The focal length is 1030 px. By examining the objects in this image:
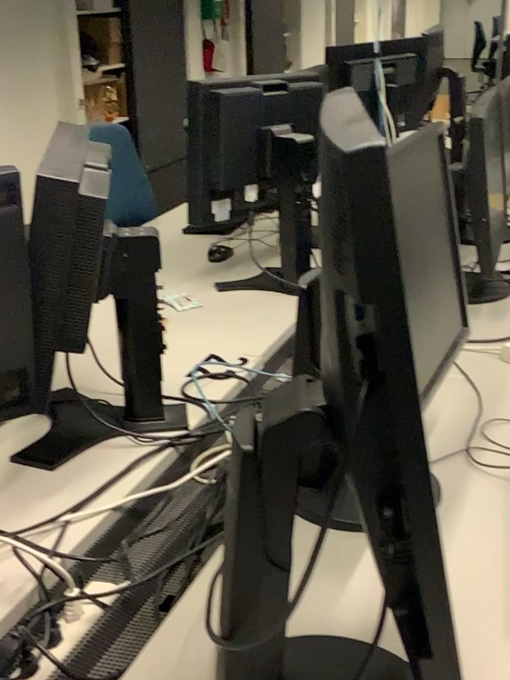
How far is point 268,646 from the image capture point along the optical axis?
104 centimetres

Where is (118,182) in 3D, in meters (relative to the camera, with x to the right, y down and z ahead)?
(-0.23, -0.27, 1.75)

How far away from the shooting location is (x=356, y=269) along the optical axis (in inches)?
30.3

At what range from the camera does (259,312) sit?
2442 millimetres

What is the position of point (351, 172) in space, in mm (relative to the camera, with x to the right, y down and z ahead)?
(68, -118, 726)

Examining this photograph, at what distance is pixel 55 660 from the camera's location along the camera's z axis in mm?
1269

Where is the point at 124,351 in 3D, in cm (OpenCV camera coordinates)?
(-22, 2, 177)

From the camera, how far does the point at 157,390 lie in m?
1.86

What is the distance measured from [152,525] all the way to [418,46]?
2.73 meters

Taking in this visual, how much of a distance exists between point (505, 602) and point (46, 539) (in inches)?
25.0

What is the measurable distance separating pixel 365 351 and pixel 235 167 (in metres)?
1.80

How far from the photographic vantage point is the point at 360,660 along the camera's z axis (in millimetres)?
1104

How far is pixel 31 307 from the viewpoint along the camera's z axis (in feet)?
4.76

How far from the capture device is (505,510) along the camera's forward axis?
1531 mm

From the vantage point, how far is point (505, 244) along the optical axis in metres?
2.83
